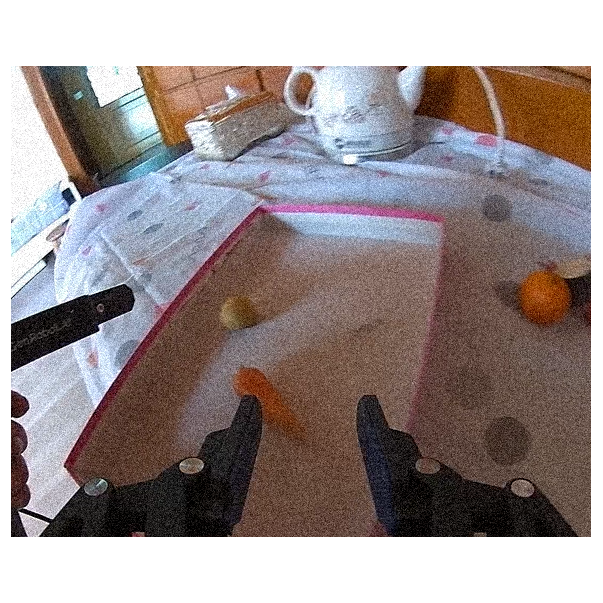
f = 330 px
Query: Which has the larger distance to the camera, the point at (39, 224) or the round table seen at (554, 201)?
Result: The point at (39, 224) is further away.
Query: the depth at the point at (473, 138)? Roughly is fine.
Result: The camera is 39 centimetres from the point at (473, 138).
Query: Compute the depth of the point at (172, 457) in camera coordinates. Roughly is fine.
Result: 18 centimetres.
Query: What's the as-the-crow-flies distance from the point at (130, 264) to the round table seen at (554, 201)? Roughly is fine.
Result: About 50 centimetres apart.
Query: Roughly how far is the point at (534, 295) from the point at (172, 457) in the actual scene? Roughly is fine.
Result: Just about 27 centimetres.
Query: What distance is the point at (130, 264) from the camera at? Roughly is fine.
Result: I'd estimate 38 centimetres.
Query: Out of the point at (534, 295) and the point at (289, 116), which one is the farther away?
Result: The point at (289, 116) is further.
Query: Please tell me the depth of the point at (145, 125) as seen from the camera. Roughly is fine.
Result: Close to 342 centimetres.
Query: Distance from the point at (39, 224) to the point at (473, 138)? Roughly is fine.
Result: It comes to 241 centimetres.
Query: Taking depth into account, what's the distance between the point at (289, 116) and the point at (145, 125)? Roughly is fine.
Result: That's roughly 387 centimetres.
